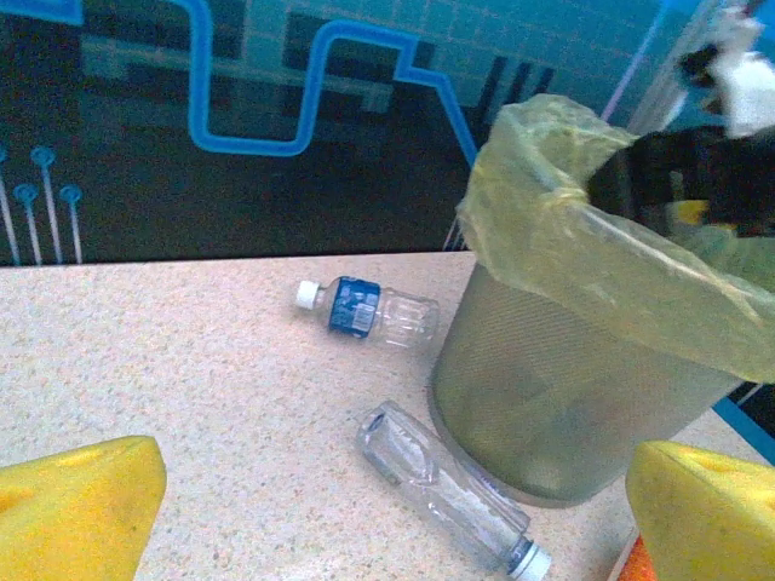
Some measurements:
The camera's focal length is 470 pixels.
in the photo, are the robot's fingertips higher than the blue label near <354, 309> no
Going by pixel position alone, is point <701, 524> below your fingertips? yes
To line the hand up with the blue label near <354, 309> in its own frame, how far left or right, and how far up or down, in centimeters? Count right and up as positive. (-4.4, -17.8)
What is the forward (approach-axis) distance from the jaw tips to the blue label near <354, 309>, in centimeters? 37.8
